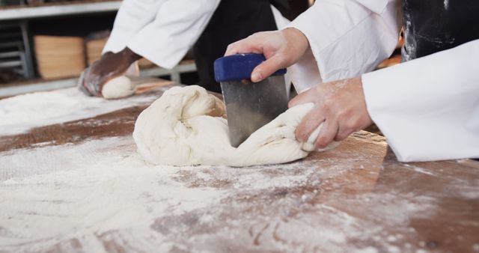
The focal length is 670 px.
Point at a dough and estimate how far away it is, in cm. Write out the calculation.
Location: (208, 133)
Edges: (135, 126), (313, 145)
Size in the image = √((313 − 135)² + (145 − 126)²) = 179 px
Physical size ≈ 29.2 cm
Depth = focal length × physical size / size in the image = 670 × 29.2 / 179 = 109.3 cm
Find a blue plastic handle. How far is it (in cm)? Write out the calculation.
Location: (239, 66)
Edges: (215, 69), (284, 69)
Size in the image = 284 − 215 = 69 px
Physical size ≈ 10.6 cm
Depth = focal length × physical size / size in the image = 670 × 10.6 / 69 = 102.9 cm
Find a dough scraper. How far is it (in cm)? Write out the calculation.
Location: (248, 95)
Edges: (240, 54), (256, 129)
Size in the image = √((256 − 240)² + (129 − 54)²) = 77 px
Physical size ≈ 12.2 cm
Depth = focal length × physical size / size in the image = 670 × 12.2 / 77 = 106.2 cm
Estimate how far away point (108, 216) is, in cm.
89.8
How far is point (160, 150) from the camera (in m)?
1.097
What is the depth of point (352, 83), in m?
1.034
